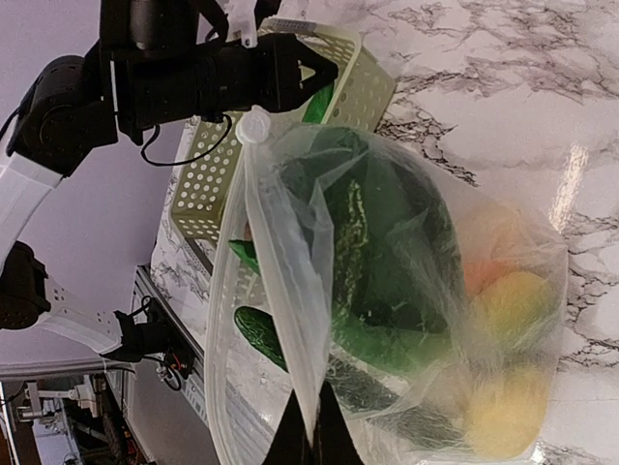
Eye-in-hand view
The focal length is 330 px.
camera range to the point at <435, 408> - 20 cm
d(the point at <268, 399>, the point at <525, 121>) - 44 cm
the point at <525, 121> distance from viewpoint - 23 cm
